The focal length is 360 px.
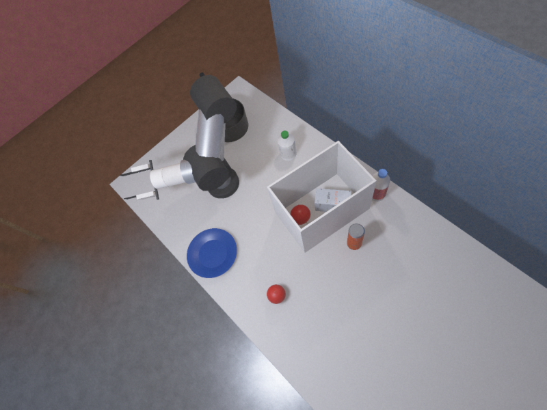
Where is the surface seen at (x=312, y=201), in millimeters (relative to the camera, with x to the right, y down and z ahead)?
(154, -12, 1401)

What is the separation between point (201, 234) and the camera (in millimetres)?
1394

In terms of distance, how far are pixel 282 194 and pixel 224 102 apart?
1.307 feet

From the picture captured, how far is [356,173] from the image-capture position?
125.3 cm

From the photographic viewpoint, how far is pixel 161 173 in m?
1.135

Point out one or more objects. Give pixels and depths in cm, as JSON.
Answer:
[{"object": "box", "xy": [329, 198], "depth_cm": 131.8}, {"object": "plate", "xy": [211, 253], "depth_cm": 136.9}, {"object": "bottle", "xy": [381, 185], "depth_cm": 126.0}, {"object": "can", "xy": [355, 236], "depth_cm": 118.1}]

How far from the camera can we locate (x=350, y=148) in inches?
79.87

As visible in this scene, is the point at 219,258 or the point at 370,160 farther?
the point at 370,160

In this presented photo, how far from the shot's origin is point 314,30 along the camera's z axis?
1.526 metres

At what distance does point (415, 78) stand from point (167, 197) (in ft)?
3.522

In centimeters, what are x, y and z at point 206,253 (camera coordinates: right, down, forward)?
(-25.8, 18.4, 137.2)

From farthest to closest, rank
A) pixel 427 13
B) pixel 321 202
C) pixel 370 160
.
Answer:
1. pixel 370 160
2. pixel 321 202
3. pixel 427 13

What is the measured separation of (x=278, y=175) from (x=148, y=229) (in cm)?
138.4

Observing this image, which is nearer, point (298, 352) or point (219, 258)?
point (298, 352)

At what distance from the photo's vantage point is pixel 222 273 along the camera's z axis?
51.70 inches

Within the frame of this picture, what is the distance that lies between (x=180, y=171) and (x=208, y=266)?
41.2 centimetres

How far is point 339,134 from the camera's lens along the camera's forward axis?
2.009 m

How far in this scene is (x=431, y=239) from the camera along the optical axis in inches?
50.25
